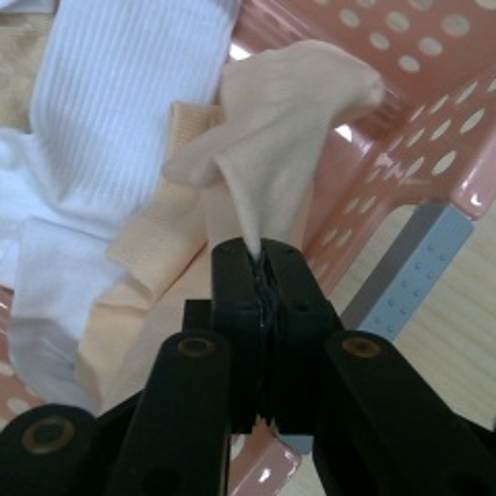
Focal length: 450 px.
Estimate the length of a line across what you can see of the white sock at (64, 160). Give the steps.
True size ≈ 5.6 cm
Endpoints: (2, 129), (144, 200)
Size in the image = √((144 - 2)² + (200 - 129)²) = 159 px
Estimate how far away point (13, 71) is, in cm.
17.8
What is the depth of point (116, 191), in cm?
17.7
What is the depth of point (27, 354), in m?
0.184
